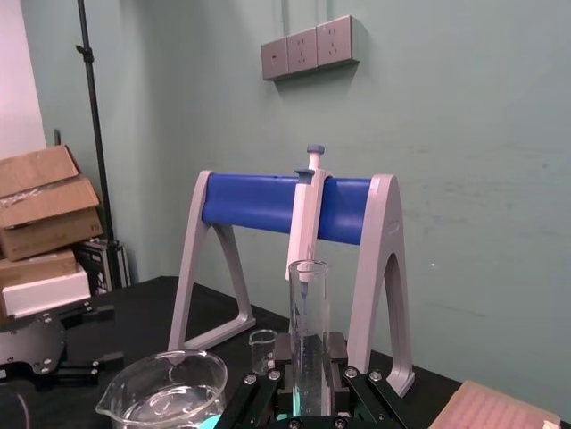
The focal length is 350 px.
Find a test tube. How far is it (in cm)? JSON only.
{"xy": [308, 274], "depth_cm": 14.9}
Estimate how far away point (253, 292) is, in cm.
111.2
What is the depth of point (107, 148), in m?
1.680
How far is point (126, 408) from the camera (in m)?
0.280
